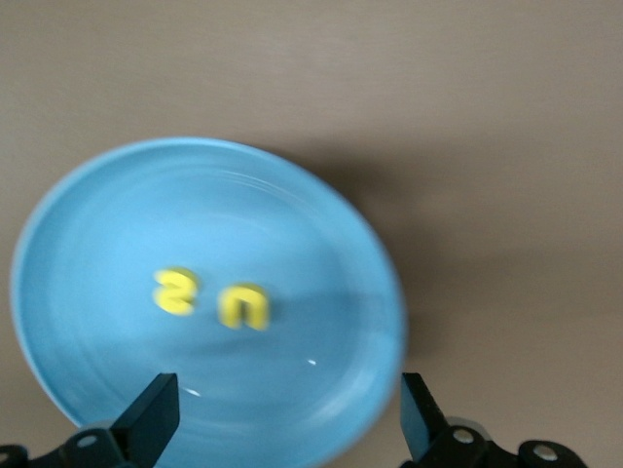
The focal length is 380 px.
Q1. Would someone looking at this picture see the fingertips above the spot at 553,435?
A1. yes

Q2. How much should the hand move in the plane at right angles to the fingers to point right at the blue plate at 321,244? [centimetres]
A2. right by 1.4cm; up by 5.7cm

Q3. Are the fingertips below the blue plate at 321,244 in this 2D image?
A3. yes

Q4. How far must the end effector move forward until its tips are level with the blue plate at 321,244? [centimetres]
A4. 2.9cm

